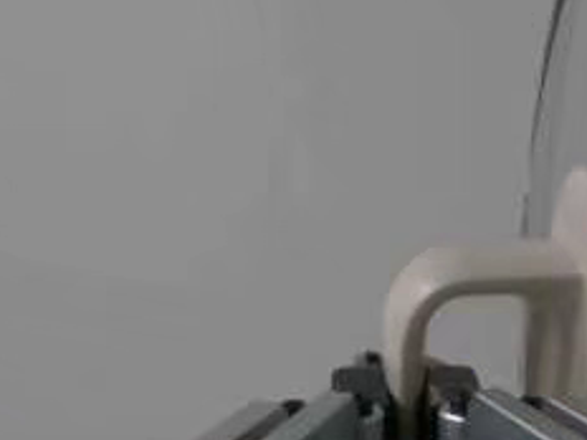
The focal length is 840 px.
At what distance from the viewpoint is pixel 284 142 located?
655mm

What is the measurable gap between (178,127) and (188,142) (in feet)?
0.05

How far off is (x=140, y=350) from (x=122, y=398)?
5.3 cm

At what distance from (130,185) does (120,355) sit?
6.14 inches

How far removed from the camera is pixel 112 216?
0.70 meters

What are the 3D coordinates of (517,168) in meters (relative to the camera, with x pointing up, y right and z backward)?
(0.039, 0.170, -0.621)

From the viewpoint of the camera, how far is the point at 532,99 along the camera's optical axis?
0.60 metres

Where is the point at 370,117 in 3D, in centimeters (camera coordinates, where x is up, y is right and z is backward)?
(7.8, 6.0, -63.4)

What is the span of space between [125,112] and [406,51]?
9.02 inches

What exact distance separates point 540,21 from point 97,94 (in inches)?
13.66

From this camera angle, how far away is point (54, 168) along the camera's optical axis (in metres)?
0.70

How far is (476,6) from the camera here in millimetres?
591

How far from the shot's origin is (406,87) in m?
0.62

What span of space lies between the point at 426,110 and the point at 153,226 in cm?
24.5

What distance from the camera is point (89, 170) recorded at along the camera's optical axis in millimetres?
694

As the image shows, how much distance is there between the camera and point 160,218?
0.70m

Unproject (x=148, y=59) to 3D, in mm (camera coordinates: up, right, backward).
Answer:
(126, -113, -656)

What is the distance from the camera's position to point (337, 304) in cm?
68.9
